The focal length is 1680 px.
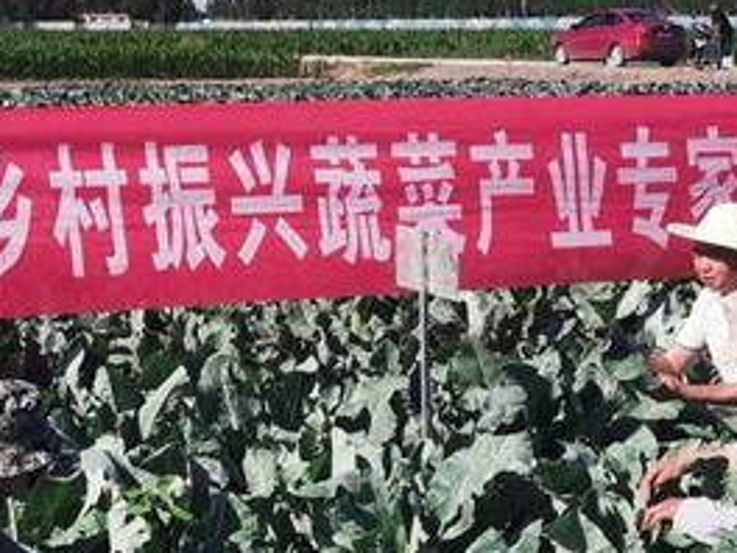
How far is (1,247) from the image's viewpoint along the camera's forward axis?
650 centimetres

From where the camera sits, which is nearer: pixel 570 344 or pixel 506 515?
pixel 506 515

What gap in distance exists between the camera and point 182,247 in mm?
6737

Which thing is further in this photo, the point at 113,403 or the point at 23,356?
the point at 23,356

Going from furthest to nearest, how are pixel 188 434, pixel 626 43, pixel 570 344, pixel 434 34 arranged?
1. pixel 434 34
2. pixel 626 43
3. pixel 570 344
4. pixel 188 434

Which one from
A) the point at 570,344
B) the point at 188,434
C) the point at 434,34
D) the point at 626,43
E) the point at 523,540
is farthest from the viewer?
the point at 434,34

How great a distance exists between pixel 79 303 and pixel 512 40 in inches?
1869

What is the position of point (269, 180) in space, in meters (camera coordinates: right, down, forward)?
(-0.41, -0.39, 6.90)

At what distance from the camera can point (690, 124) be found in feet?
25.4

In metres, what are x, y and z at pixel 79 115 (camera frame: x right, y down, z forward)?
(-1.16, -0.65, 6.74)

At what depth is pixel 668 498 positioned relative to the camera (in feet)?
16.3

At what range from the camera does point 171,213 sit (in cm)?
674

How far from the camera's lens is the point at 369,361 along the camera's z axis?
6.80 metres

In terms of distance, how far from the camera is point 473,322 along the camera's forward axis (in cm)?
711

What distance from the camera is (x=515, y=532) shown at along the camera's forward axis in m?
4.78

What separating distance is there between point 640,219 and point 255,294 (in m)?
1.84

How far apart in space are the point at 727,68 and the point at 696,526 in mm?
37792

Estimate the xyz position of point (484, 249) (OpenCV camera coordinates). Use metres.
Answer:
(0.50, -0.11, 7.26)

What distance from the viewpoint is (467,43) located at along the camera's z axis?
179 feet

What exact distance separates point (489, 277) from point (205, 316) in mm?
1433

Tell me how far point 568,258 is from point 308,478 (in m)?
2.76

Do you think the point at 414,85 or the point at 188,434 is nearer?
the point at 188,434

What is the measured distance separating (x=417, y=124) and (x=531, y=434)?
214cm
